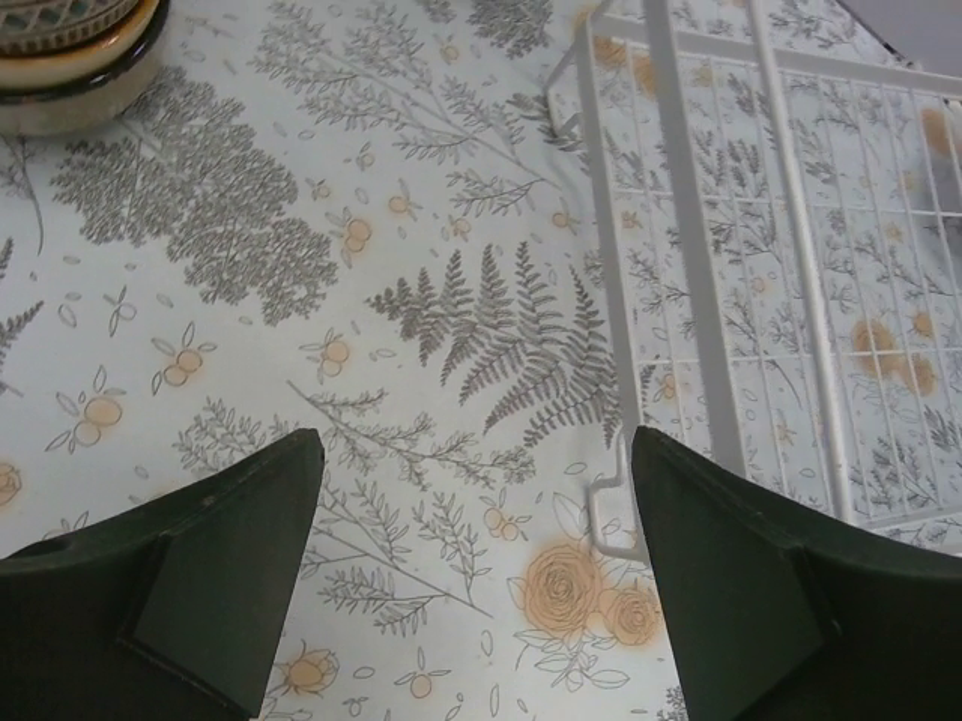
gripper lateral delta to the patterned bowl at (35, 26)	left 12.5 centimetres
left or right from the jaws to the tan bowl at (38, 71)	left
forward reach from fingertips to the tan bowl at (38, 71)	10.4 centimetres
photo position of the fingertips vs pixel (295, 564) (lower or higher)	higher
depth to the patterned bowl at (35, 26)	16.5 centimetres
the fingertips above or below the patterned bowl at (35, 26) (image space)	below
